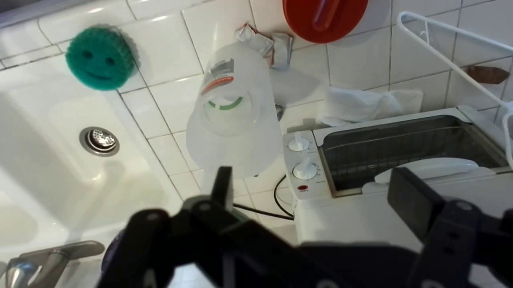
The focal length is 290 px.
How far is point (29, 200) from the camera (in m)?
0.786
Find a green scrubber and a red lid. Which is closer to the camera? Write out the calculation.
Green scrubber: pixel (98, 55), depth ≈ 47.8 cm
Red lid: pixel (321, 19), depth ≈ 41.8 cm
Compare the depths: 41.8 < 47.8
Closer to the camera: red lid
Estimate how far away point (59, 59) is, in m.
0.516
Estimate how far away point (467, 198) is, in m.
0.460
